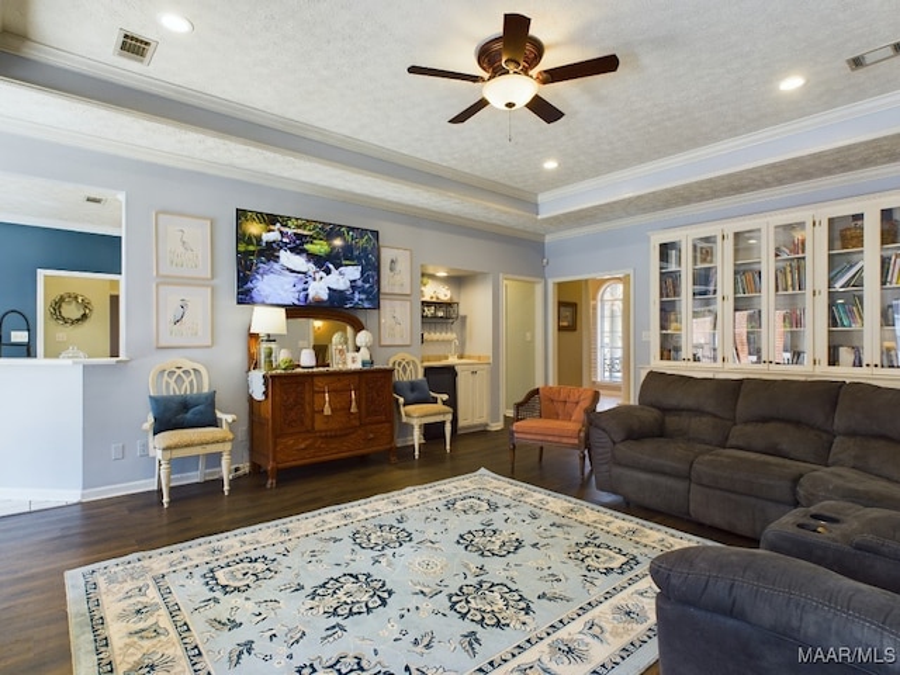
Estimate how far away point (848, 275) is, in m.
4.418
